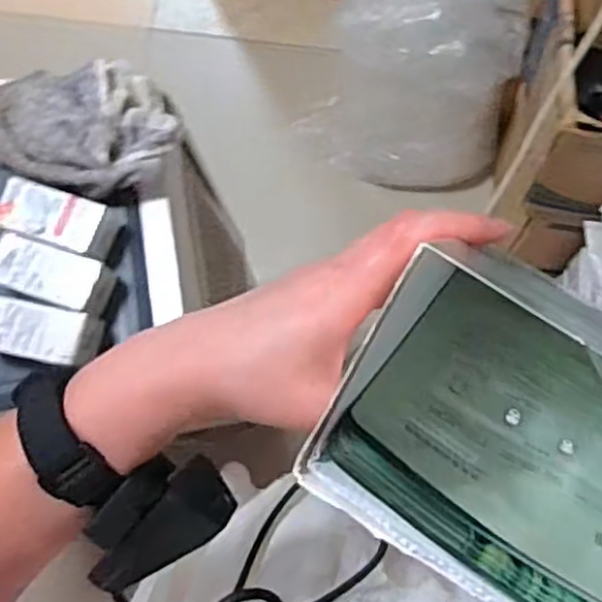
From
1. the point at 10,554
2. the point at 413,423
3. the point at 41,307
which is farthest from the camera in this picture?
the point at 41,307

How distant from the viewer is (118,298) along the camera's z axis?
0.586 meters

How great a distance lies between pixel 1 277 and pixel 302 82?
107.6 cm

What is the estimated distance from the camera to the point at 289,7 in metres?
1.660

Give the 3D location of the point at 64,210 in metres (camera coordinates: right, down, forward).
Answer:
(-0.175, -0.068, 0.560)

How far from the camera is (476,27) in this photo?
1.086m

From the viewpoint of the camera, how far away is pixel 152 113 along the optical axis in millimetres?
599

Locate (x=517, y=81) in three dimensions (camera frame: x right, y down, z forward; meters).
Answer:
(0.363, -0.369, 1.184)

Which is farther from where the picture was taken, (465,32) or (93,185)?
(465,32)

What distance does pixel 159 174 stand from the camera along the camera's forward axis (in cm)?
58.8

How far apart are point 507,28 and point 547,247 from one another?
36.4cm

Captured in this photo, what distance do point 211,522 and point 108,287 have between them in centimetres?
28.0

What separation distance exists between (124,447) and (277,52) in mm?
1322

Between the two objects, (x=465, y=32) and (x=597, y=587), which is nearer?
(x=597, y=587)

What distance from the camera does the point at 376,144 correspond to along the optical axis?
52.55 inches

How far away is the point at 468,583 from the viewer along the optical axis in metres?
0.213

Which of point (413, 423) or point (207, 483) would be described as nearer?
point (413, 423)

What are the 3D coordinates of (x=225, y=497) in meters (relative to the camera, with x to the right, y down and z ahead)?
(-0.032, 0.085, 0.325)

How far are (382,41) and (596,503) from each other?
1002 millimetres

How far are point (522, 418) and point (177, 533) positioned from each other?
15.7 centimetres

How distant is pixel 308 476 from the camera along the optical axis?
226mm

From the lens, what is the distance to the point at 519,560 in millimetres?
222

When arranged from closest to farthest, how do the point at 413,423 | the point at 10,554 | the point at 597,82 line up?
the point at 413,423 < the point at 10,554 < the point at 597,82
